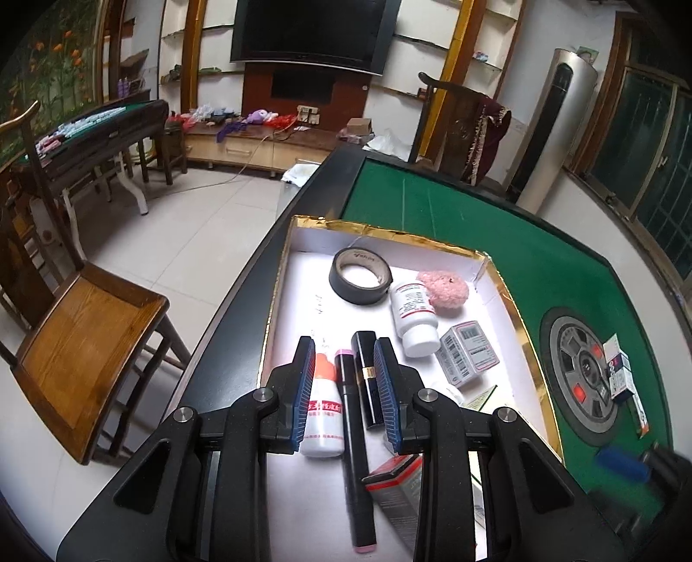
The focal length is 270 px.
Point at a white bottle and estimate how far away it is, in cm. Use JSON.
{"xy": [411, 309], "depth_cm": 20.7}
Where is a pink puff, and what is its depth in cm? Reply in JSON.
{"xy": [448, 291], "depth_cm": 23.8}
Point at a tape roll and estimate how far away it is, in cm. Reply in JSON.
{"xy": [349, 256], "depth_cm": 25.9}
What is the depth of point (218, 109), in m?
1.854
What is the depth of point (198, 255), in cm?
126.6
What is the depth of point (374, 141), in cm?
170.0
